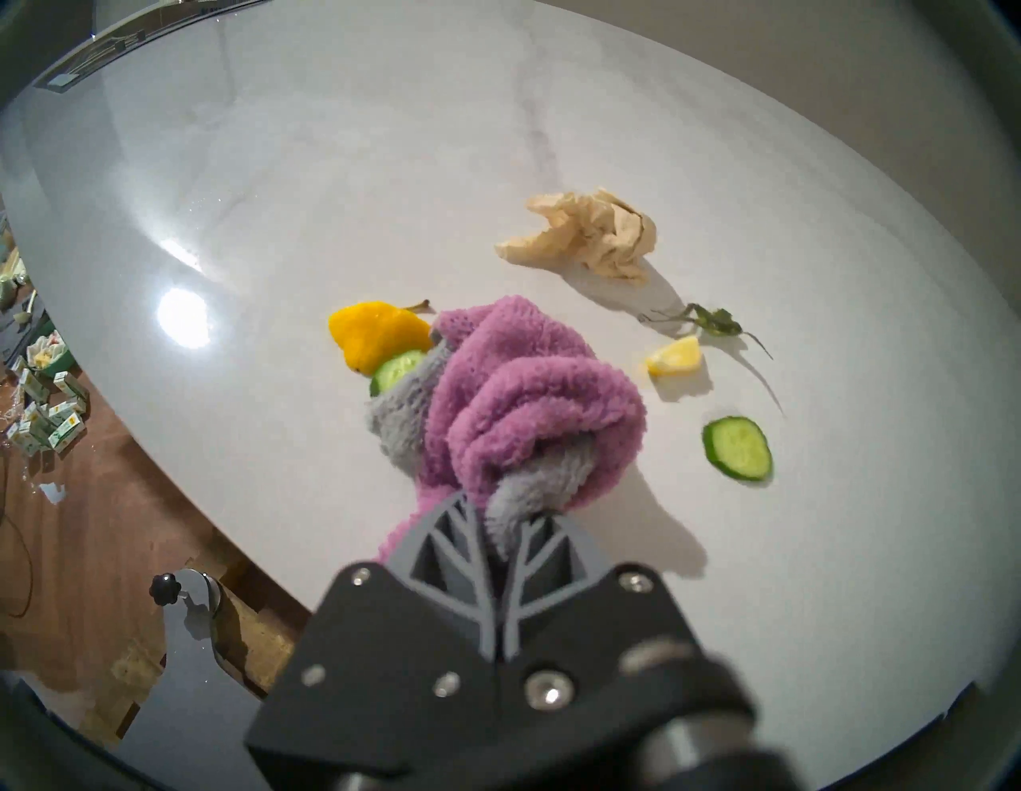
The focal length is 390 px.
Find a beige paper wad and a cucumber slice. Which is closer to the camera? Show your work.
Beige paper wad: at (586, 235), depth ≈ 16.9 cm
Cucumber slice: at (398, 372), depth ≈ 12.6 cm
Comparison: 12.6 < 16.9
Closer: cucumber slice
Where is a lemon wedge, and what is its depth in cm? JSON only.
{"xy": [674, 356], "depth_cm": 15.7}
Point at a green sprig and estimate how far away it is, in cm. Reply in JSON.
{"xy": [713, 323], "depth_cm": 17.7}
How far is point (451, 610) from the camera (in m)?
0.067
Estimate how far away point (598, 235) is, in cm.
16.7
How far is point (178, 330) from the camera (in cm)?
13.2
